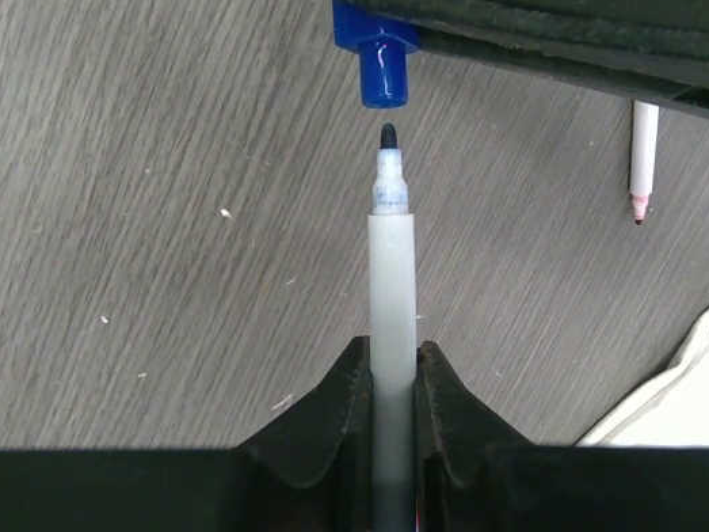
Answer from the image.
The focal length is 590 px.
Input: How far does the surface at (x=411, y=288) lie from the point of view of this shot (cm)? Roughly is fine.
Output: 11 centimetres.
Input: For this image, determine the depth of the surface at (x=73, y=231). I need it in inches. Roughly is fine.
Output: 7 inches.
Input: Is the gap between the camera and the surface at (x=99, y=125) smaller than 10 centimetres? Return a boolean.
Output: False
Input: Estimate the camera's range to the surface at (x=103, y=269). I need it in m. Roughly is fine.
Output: 0.18 metres.
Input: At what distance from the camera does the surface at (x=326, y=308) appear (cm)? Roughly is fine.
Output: 21 centimetres.
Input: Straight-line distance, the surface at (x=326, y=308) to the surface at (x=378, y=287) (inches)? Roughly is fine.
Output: 4 inches.
